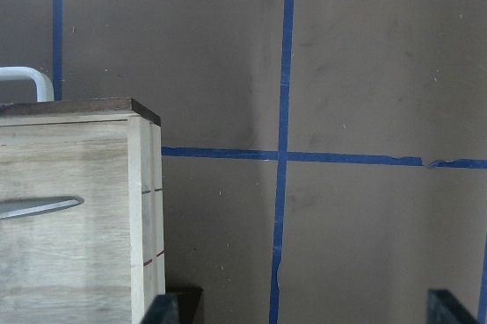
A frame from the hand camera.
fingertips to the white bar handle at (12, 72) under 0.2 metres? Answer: nope
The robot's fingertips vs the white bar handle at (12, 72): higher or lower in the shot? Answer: lower
